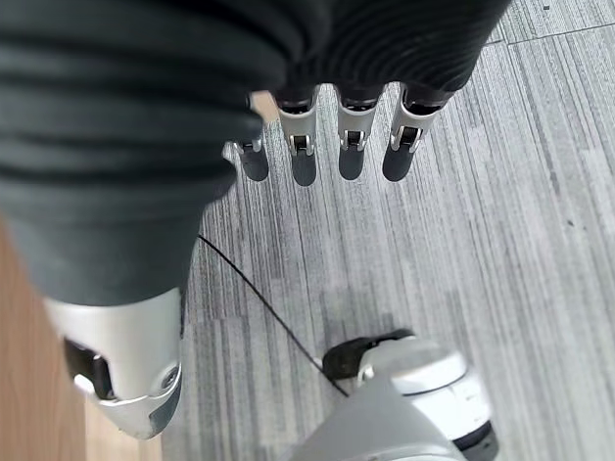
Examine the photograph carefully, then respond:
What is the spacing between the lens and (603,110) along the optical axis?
63.6cm

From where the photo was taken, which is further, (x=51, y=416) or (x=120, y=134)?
(x=51, y=416)

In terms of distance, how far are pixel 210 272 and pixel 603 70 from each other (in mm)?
893

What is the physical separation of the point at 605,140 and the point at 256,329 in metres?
0.771

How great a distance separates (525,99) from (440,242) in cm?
33.4

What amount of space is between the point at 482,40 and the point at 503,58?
749mm

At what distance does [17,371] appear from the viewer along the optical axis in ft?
1.877

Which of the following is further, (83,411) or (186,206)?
(83,411)

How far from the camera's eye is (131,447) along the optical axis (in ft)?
1.727

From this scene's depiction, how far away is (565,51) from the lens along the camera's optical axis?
0.658 meters

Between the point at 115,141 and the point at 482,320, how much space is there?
0.664m

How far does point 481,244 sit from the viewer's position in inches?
23.91

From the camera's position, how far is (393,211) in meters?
0.633

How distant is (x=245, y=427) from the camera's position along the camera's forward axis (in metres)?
0.571

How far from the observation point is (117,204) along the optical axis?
0.052 metres

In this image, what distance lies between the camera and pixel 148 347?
7.1cm

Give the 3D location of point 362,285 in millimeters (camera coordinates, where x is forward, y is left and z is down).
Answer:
(610, -108, 109)

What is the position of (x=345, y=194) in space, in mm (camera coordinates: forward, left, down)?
(648, -76, -75)

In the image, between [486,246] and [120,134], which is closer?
[120,134]

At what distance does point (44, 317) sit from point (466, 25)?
799 millimetres

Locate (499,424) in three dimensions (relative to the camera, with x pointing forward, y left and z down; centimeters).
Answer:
(54.7, -33.9, 34.3)
